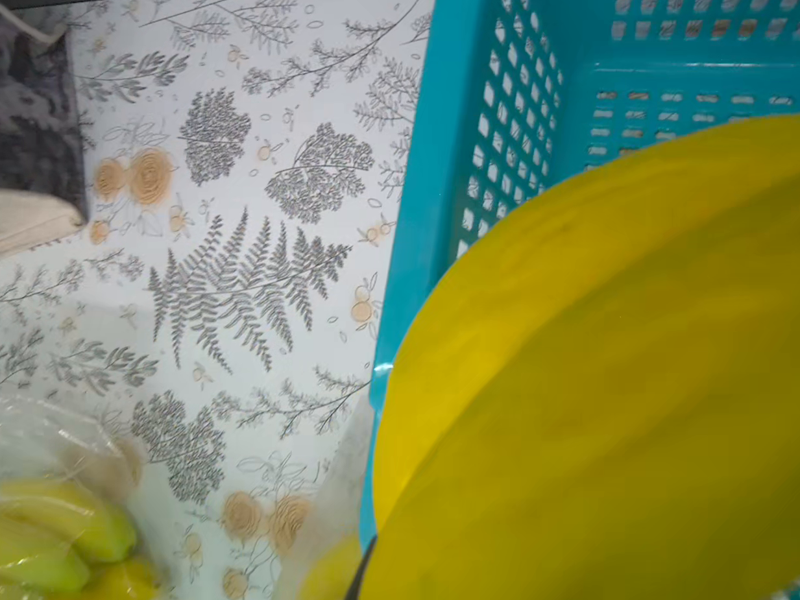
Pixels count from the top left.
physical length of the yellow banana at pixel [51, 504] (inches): 3
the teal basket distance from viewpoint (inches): 8
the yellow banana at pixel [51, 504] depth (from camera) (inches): 10
